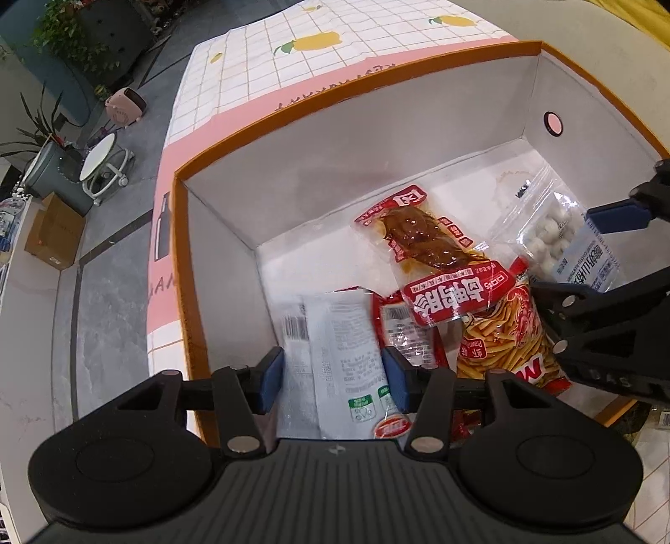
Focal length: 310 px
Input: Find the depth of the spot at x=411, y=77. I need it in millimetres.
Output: about 166mm
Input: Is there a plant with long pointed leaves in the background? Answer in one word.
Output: Yes
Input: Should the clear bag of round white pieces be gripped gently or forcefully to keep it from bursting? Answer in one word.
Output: Gently
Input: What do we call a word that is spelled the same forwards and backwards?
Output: It is called a palindrome.
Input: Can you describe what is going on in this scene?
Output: A black gripper with blue pads is reaching over an open box with a white interior and a brown edge. Inside the box are several packaged snacks, including red packets and a mostly white one. The box rests on a surface with a grid and lemon pattern, and a grey floor with a small round stool can be seen beyond it.
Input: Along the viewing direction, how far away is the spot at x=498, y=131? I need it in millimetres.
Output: about 231mm
